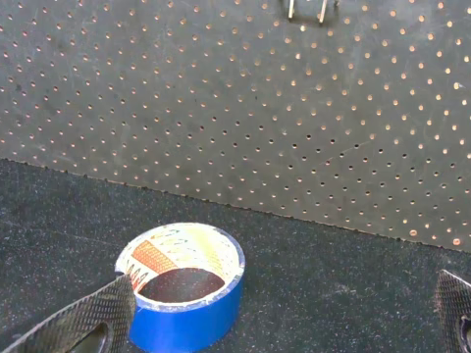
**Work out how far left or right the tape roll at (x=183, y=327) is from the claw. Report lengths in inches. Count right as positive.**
-2.7

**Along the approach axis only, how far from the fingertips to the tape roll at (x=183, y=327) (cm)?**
6.7

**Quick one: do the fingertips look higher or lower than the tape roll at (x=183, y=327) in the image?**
higher

